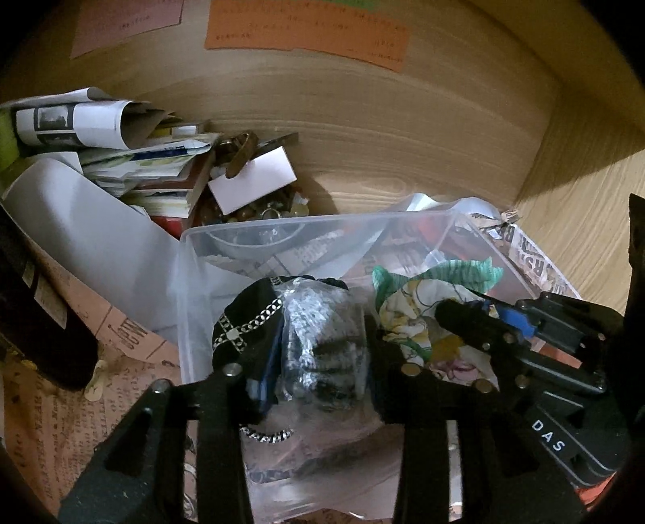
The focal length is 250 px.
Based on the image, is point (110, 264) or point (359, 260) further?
point (359, 260)

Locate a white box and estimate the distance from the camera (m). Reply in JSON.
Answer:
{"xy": [254, 181], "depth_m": 0.197}

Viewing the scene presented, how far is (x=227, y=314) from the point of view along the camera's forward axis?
0.513 ft

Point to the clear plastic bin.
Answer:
[306,230]

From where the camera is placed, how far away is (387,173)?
29.9 centimetres

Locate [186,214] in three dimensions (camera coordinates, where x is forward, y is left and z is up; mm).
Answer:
(166, 103, 36)

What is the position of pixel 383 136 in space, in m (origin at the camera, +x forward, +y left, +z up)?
(0.262, -0.072, 0.147)

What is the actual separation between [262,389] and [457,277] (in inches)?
6.15

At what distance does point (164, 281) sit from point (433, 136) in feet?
1.108

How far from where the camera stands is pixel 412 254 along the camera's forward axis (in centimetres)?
27.2

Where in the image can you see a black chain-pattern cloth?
(246, 319)

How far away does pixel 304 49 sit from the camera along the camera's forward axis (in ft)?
0.575

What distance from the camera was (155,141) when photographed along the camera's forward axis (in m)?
0.136

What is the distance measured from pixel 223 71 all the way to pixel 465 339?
293mm

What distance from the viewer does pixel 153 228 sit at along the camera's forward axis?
149 mm

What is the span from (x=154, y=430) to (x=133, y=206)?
0.147m

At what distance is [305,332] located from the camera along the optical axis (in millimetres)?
109

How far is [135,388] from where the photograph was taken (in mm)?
124

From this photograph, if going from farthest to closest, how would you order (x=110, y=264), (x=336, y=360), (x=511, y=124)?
(x=511, y=124) > (x=110, y=264) > (x=336, y=360)

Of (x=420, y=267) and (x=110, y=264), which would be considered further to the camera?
(x=420, y=267)
